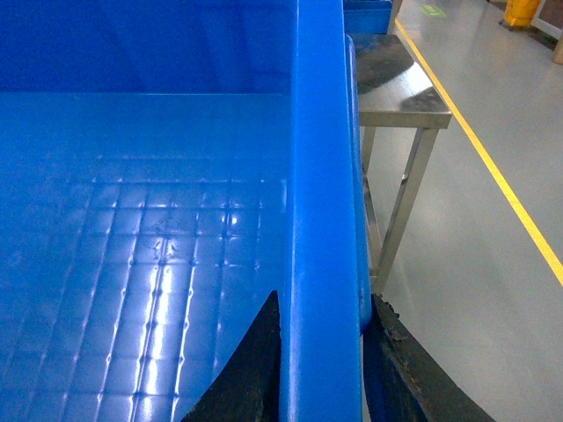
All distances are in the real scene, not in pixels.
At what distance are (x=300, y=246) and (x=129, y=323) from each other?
0.19 metres

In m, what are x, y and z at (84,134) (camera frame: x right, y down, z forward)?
(-0.167, -0.069, 0.286)

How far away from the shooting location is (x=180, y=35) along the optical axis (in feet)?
0.77

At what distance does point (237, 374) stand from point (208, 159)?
0.23 meters

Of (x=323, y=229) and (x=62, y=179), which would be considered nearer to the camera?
(x=323, y=229)

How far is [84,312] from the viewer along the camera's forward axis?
0.752 feet

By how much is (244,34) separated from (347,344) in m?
0.22

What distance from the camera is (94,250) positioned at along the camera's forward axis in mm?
250

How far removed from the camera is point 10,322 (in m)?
0.23

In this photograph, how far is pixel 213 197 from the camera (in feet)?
0.86

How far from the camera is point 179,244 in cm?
25.0

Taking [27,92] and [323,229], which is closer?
[323,229]

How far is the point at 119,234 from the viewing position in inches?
10.02

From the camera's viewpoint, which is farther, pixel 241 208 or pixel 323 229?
pixel 241 208

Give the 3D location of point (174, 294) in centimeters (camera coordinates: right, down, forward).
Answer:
(-7.6, 5.1, 23.2)

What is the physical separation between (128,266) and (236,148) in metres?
0.12

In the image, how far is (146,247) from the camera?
0.819ft

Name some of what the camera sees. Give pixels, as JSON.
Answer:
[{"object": "steel table", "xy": [396, 88]}]
